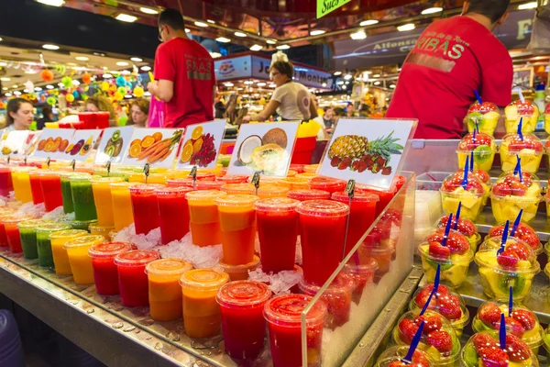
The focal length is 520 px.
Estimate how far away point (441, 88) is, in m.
1.68
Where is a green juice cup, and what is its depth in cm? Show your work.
Position in the image: (47, 242)
Opposite edges: (41, 265), (51, 223)
Apparent size = √((51 − 41)² + (265 − 223)²) = 43 px
Real size ≈ 10.5 cm
Distance = focal length × real size / apparent size = 520 × 10.5 / 43 = 127.0 cm
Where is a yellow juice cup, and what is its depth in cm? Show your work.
Position in the image: (166, 288)
Opposite edges: (164, 320), (167, 259)
Apparent size = √((167 − 164)² + (320 − 259)²) = 61 px
Real size ≈ 11.5 cm
Distance = focal length × real size / apparent size = 520 × 11.5 / 61 = 98.0 cm
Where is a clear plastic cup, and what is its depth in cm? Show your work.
Position in the image: (243, 317)
Opposite edges: (243, 281), (244, 359)
Apparent size = √((244 − 243)² + (359 − 281)²) = 78 px
Real size ≈ 12.8 cm
Distance = focal length × real size / apparent size = 520 × 12.8 / 78 = 85.3 cm
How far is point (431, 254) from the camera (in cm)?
107.3
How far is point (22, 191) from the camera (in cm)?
167.2
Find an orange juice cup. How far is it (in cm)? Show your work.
Position in the image: (237, 227)
Opposite edges: (236, 194), (238, 264)
Apparent size = √((238 − 236)² + (264 − 194)²) = 70 px
Real size ≈ 13.6 cm
Distance = focal length × real size / apparent size = 520 × 13.6 / 70 = 101.0 cm
